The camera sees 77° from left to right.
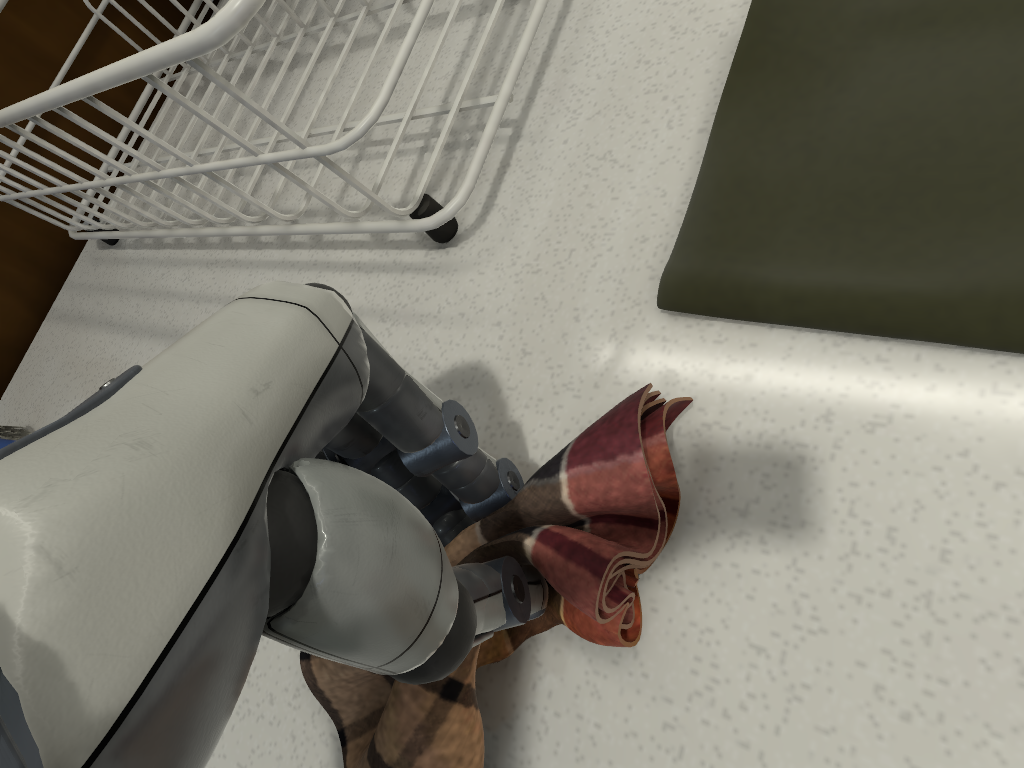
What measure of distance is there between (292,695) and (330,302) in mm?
169

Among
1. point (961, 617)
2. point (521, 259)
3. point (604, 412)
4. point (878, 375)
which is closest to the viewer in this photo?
point (961, 617)

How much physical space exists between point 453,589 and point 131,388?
65mm

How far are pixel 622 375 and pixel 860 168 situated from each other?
9.2 centimetres

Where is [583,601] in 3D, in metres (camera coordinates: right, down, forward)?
(0.017, 0.052, 0.156)

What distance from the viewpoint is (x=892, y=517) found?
6.12 inches

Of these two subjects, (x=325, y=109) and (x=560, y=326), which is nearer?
(x=560, y=326)

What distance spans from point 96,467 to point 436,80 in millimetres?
315

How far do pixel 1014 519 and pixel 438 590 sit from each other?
5.03 inches

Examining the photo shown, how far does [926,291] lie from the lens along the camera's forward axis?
0.163m

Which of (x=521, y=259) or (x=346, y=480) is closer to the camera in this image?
(x=346, y=480)

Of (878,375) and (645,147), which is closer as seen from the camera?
(878,375)

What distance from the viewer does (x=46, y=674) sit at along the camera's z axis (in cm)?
6.1

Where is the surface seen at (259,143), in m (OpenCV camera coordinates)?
(-0.148, -0.141, 0.379)

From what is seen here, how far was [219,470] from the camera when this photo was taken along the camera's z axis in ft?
0.277

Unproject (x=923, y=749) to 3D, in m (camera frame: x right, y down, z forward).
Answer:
(0.087, 0.077, 0.136)

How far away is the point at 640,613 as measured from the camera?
0.177 metres

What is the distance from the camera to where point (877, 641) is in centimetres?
14.8

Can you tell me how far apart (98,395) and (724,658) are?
0.149 meters

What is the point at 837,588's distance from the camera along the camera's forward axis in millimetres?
156

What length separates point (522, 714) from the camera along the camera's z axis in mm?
185

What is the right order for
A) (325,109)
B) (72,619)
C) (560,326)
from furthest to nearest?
(325,109) > (560,326) > (72,619)

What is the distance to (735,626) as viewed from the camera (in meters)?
0.164
